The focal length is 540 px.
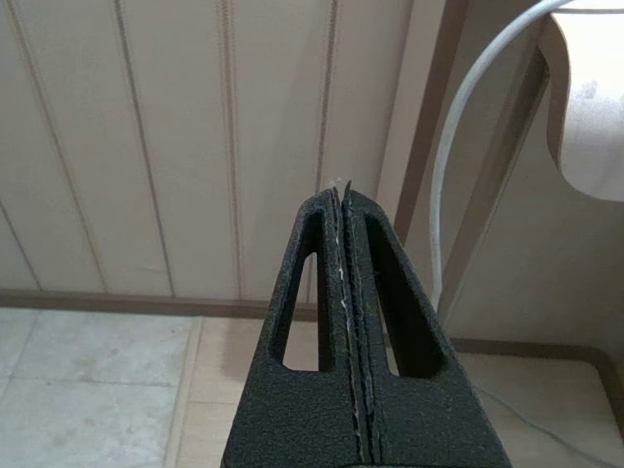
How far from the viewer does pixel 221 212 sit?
0.782 meters

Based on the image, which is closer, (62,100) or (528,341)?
(62,100)

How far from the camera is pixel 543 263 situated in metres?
0.778

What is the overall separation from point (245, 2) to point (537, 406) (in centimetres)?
74.8

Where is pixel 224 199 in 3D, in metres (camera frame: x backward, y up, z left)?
(-0.764, 0.050, 0.128)

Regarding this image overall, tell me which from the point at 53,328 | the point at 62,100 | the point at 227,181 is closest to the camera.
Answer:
the point at 62,100

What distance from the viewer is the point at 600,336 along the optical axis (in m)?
0.900

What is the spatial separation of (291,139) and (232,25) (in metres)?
0.166

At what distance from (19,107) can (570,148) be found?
64.2 cm

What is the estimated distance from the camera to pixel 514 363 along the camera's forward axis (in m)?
0.922

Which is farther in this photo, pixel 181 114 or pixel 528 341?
pixel 528 341

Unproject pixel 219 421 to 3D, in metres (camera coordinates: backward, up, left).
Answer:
(-0.821, -0.292, 0.145)

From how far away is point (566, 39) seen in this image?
0.797 ft

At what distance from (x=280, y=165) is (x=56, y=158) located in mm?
304

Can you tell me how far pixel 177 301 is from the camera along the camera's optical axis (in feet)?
3.034

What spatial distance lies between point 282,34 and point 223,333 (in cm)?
53.1

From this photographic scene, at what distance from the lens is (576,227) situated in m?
0.722

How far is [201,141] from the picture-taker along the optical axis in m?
0.691

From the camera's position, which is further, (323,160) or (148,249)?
(148,249)

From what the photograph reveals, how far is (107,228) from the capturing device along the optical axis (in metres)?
0.799

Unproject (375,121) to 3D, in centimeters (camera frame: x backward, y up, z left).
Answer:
(-67.3, 14.3, -7.9)

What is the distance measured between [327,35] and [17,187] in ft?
1.597

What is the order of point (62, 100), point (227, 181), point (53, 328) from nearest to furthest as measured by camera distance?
point (62, 100) < point (227, 181) < point (53, 328)
